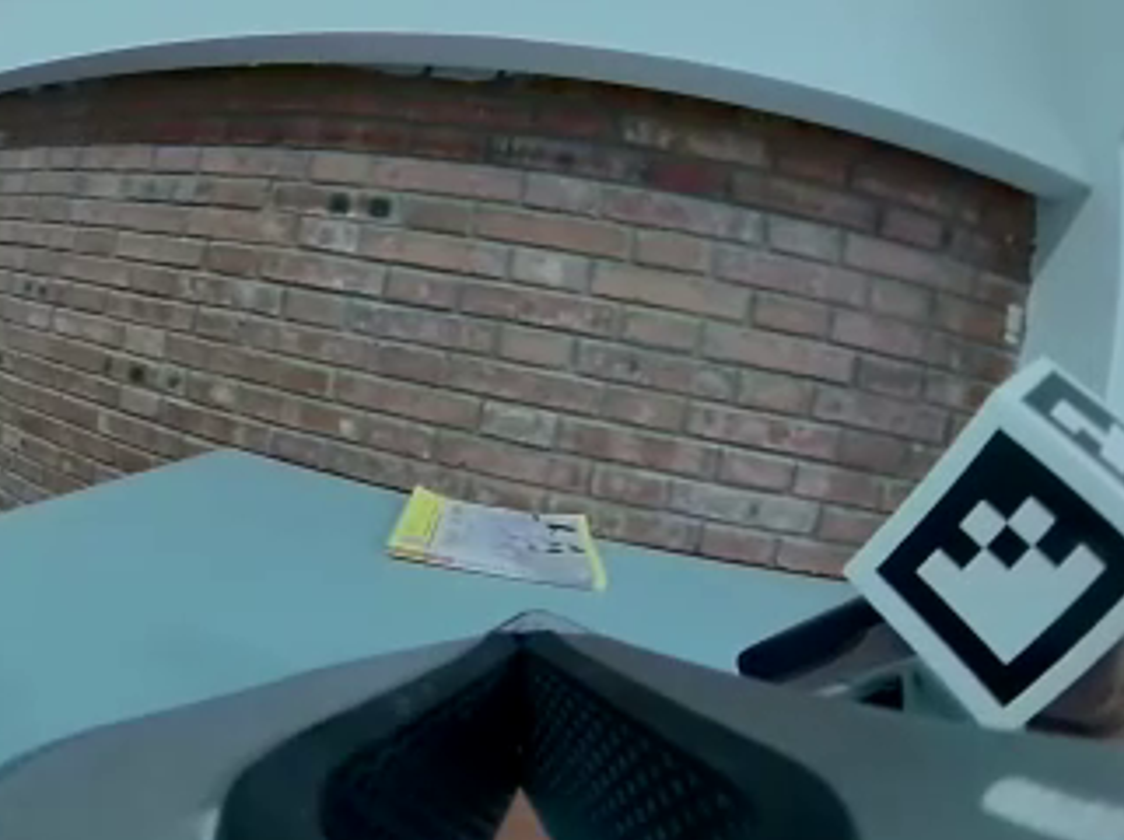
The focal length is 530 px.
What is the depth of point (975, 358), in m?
0.691
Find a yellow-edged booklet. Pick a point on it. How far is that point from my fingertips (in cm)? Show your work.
Where the fingertips would meet: at (562, 624), depth ≈ 11.0 cm
Yellow-edged booklet: at (495, 540), depth ≈ 66.4 cm
Forward = object depth - fingertip depth = 66.4 - 11.0 = 55.4 cm
Right of the fingertips ≈ -4.7 cm
Down from the fingertips ≈ 15.3 cm
Distance = √(forward² + right² + down²) = √(55.4² + (-4.7)² + 15.3²) = 57.7 cm
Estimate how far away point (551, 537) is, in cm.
69.9
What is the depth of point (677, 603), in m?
0.600
